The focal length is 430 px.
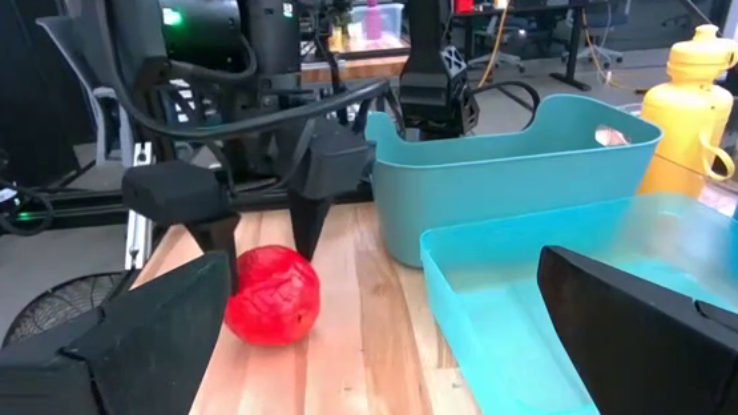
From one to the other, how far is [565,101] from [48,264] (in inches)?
93.16

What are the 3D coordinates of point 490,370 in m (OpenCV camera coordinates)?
(0.069, 0.093, 0.251)

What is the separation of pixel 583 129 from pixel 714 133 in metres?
0.12

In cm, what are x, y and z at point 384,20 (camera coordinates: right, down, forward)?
(7.0, -84.8, 194.4)

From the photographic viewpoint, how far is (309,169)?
26.9cm

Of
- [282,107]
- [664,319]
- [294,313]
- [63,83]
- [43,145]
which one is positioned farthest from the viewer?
[63,83]

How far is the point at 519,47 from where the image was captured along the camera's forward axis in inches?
180.76

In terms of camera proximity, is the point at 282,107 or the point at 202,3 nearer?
the point at 202,3

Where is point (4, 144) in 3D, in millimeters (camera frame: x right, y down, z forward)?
(-2176, -376, 2462)

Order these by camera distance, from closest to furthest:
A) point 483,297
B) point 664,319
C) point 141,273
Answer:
point 664,319
point 483,297
point 141,273

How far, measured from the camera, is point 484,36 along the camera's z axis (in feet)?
13.59

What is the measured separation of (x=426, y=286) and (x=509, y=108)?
335.9cm

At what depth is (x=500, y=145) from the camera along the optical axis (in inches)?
21.31

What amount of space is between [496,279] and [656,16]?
18.603 feet

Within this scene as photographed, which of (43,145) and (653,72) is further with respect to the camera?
(653,72)

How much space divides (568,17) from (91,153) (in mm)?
4535

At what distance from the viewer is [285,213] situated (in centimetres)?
55.9

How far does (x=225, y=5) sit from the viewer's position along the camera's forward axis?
0.24m

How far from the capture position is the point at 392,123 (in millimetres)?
521

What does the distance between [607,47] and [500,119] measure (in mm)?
2397

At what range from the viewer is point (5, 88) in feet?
8.14

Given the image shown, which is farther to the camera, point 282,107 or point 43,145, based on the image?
point 43,145

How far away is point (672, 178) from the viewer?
0.43 meters
